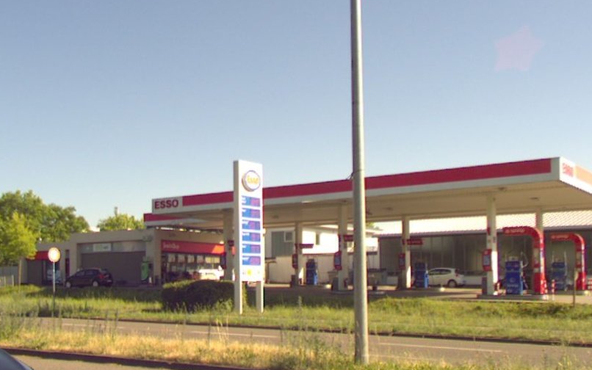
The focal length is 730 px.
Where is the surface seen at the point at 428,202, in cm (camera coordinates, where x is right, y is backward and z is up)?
(701, -4203, -101)

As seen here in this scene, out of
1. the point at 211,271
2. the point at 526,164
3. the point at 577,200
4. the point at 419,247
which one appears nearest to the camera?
the point at 526,164

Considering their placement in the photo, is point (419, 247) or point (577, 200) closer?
point (577, 200)

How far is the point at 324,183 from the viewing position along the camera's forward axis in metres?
39.0

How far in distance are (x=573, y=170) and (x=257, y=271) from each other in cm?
1457

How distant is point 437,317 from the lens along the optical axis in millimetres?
28135

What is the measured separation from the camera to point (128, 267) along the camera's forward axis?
55.2 metres

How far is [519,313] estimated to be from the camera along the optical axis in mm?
30141

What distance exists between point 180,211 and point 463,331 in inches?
966

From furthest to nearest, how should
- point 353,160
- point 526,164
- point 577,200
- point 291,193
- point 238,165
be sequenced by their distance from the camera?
point 577,200, point 291,193, point 526,164, point 238,165, point 353,160

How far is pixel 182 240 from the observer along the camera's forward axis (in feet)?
185

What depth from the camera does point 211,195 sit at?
42.9 m

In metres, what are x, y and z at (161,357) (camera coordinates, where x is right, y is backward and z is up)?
(-2.05, -10.95, -2.57)

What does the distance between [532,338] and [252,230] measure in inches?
555

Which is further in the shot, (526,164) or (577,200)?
(577,200)

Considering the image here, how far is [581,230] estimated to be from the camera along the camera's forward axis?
55125 millimetres

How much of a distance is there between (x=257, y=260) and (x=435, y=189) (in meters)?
9.43

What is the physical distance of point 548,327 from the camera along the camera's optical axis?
2457 cm

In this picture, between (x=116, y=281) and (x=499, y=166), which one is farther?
(x=116, y=281)

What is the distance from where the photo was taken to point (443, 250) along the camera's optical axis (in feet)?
198

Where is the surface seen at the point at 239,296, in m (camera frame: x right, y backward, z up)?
(-2.42, -30.81, -4.56)

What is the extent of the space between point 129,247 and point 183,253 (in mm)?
4313

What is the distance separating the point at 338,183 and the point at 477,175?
685cm
